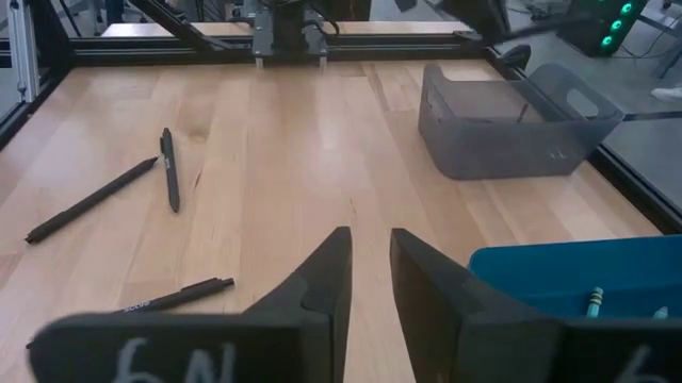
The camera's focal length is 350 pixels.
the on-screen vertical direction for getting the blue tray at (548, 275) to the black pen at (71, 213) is up
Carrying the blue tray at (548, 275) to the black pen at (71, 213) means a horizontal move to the left in the frame.
